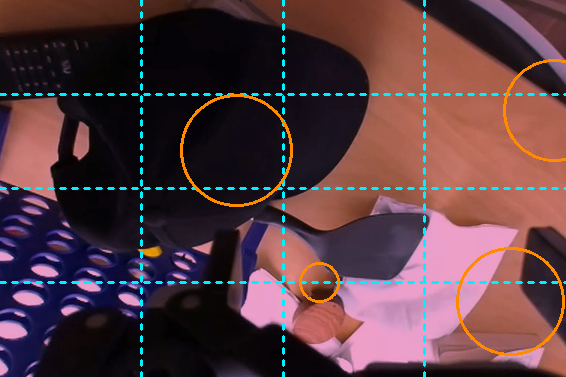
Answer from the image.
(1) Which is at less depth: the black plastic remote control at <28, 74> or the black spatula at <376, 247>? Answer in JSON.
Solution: {"answer": "black plastic remote control"}
